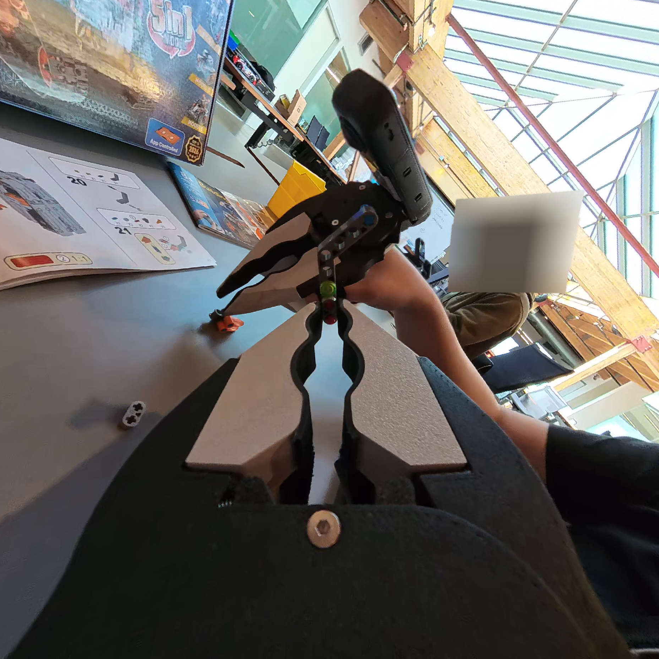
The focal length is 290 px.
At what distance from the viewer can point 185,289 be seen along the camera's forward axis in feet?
0.81

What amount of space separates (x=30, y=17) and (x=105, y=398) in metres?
0.26

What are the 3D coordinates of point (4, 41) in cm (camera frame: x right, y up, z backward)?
(-21.0, 18.6, -18.7)

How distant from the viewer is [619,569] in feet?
0.78

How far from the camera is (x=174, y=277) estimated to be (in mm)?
248

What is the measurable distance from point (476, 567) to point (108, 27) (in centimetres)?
39.2

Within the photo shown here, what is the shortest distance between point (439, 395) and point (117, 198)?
0.31 meters

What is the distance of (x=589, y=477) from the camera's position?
30.6 cm

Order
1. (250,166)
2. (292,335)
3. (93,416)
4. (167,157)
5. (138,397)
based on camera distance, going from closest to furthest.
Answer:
(292,335), (93,416), (138,397), (167,157), (250,166)

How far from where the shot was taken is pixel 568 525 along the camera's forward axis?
0.996 ft

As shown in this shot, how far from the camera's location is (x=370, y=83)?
15.5 cm

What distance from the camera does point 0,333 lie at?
13.6 cm

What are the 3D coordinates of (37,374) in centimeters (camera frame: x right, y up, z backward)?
(-13.7, -2.1, -13.6)

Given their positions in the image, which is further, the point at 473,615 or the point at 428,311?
the point at 428,311

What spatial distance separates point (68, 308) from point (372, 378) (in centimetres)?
18.3

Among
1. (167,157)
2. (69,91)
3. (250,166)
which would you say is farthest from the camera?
(250,166)

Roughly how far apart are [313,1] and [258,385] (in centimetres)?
681.5

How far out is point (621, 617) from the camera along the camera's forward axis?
0.21m

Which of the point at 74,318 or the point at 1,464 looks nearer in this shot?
the point at 1,464

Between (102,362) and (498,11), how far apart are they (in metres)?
7.84

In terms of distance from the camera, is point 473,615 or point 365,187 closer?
point 473,615

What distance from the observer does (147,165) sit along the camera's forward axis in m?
0.34

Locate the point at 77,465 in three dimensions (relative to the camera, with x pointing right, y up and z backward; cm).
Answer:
(-11.0, -5.9, -12.6)
